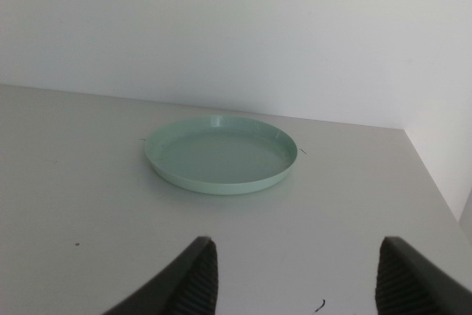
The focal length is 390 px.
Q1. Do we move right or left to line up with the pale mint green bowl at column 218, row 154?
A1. left

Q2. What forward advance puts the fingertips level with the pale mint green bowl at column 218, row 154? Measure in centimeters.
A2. 36.9

